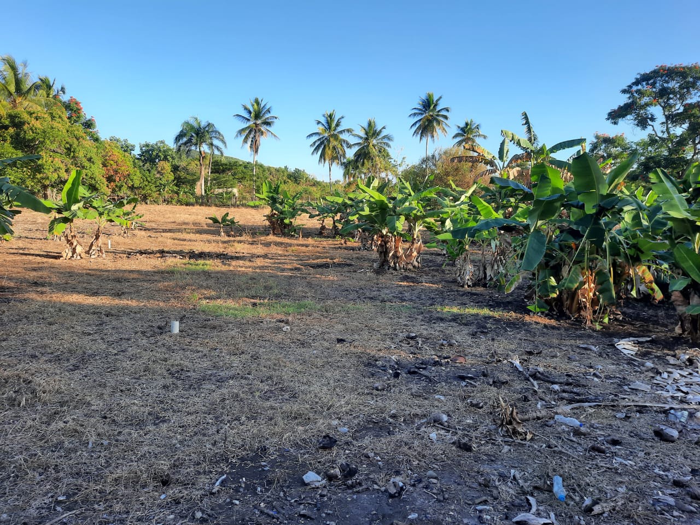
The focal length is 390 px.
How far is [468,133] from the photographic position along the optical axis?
3872 cm

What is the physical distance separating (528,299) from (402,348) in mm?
3553

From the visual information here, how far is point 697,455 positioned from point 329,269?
8595mm

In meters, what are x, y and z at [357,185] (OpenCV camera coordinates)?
(0.21, -2.04, 10.45)

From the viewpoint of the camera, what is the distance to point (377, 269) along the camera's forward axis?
417 inches

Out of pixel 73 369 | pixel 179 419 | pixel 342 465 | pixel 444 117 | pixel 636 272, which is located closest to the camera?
pixel 342 465

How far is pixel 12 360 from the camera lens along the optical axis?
13.1 ft

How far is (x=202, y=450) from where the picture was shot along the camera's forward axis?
8.73 feet

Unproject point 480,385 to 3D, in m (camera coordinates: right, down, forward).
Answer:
(1.27, 1.20, 3.81)

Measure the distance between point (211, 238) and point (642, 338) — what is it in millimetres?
15060

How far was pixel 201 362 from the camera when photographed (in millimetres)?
4234

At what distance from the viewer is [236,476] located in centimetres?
245

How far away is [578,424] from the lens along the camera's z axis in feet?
10.1

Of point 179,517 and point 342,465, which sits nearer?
point 179,517

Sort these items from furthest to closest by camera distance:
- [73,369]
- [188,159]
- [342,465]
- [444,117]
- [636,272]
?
[188,159], [444,117], [636,272], [73,369], [342,465]

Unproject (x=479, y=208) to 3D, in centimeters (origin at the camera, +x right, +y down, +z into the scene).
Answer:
(209, -87, 636)

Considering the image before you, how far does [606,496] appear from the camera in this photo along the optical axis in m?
2.26

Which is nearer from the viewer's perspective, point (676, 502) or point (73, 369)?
point (676, 502)

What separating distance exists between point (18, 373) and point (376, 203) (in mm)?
7296

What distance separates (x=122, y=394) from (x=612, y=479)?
12.3 ft

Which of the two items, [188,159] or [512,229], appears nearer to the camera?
[512,229]

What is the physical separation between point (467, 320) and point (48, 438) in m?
5.20

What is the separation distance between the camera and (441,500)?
7.44 ft
